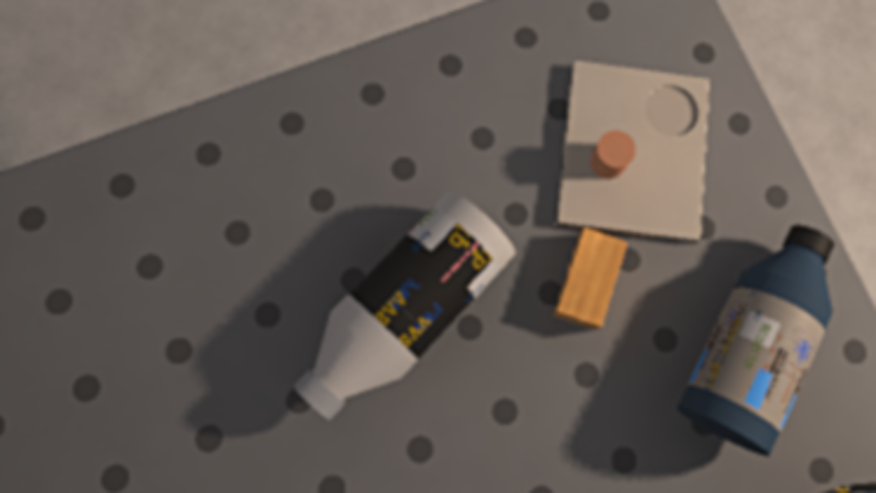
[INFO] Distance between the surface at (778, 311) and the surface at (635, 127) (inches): 6.2 in
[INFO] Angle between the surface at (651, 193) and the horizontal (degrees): 0 degrees
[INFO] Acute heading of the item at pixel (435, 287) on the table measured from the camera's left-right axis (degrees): 47 degrees
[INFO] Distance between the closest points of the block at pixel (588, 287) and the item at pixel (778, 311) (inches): 2.5 in
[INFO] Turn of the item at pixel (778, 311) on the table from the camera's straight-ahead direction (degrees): 32 degrees
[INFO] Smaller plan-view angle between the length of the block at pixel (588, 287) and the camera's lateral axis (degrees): 70 degrees
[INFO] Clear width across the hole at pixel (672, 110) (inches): 1.5 in
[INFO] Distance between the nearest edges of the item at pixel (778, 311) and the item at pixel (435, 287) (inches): 5.3 in
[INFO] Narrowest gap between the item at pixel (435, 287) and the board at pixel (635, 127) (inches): 1.6 in
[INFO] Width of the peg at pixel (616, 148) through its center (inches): 1.0 in
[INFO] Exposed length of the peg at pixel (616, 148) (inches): 1.1 in
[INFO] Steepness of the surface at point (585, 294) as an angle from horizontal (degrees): 0 degrees
